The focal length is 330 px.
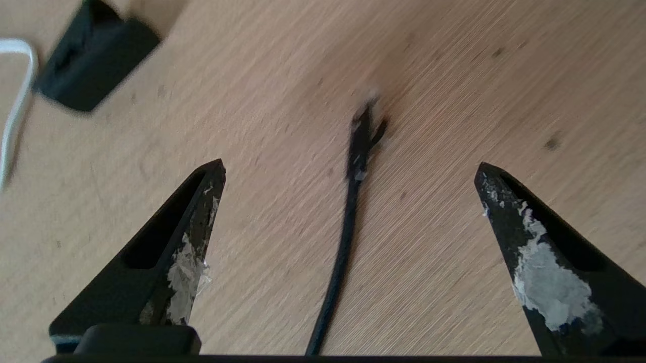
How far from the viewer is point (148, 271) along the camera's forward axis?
2.81 inches

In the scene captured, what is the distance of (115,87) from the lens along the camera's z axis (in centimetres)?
18.0

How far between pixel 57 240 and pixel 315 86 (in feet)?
0.509

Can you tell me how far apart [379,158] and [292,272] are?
6.6cm

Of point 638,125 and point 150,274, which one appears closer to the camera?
point 150,274

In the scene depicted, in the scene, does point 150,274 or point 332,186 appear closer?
point 150,274

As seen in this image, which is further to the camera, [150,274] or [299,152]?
[299,152]

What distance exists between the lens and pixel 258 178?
0.158 meters

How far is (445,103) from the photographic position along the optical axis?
0.491 ft

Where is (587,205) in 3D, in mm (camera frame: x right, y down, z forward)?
(112, 8, 137)

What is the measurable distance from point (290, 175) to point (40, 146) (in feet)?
0.457

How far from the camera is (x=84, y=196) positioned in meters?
0.168

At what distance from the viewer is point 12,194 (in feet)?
0.574

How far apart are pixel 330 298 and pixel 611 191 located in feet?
0.422

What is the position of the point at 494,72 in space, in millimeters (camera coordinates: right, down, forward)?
(78, -52, 148)

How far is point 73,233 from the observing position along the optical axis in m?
0.167

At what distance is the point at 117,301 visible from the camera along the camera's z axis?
0.212 feet
